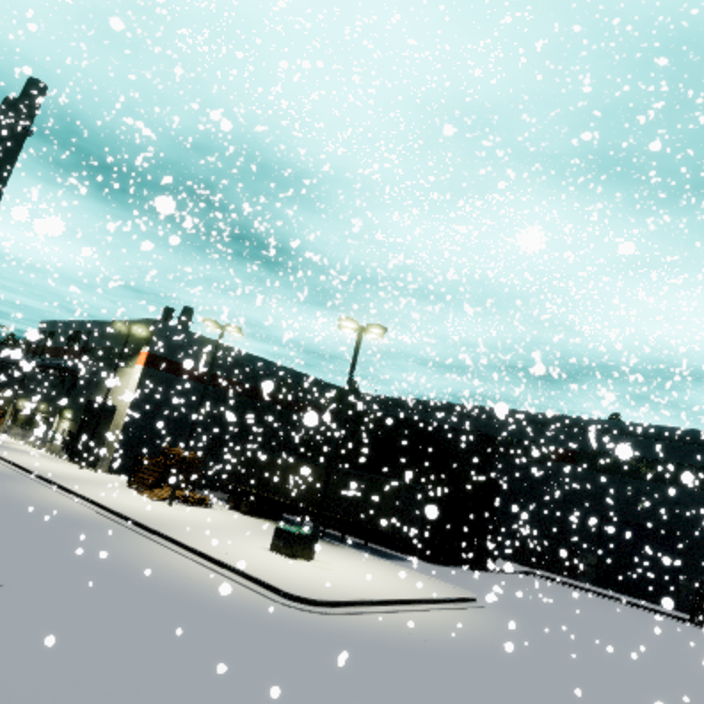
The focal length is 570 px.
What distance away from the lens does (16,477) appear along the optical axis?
101ft

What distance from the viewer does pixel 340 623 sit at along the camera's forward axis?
16.8m

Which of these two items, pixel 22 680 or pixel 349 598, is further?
pixel 349 598

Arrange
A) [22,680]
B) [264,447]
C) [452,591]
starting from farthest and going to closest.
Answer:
[264,447] → [452,591] → [22,680]

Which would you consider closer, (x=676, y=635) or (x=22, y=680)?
(x=22, y=680)

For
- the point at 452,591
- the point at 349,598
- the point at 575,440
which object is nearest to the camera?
the point at 349,598

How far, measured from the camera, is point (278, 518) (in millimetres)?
35604

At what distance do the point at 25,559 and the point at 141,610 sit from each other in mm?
4402

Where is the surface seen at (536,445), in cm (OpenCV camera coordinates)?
(1408, 696, 4367)

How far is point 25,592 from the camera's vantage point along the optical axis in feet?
44.4

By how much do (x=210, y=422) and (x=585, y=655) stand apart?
32318mm

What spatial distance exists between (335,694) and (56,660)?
16.6ft

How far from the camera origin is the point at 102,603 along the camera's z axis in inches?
549

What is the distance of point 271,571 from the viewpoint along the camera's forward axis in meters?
20.2

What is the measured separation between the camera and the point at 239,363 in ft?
155

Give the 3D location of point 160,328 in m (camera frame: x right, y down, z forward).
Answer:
(-13.76, -1.89, 41.81)

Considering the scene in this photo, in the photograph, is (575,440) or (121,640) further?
(575,440)

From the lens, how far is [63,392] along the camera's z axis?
48.5m

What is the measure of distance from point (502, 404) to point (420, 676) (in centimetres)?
1155

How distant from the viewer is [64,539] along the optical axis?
1944cm

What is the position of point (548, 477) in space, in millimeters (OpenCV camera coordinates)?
(14482, 9034, 42261)

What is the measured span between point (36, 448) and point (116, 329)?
12112 mm

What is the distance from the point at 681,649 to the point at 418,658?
52.1ft
